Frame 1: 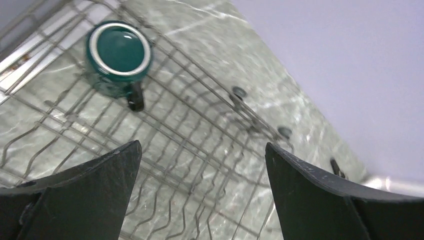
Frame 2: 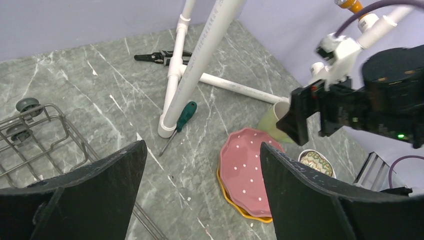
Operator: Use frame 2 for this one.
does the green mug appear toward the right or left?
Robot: Right
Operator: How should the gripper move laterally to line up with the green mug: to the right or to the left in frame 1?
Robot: Left
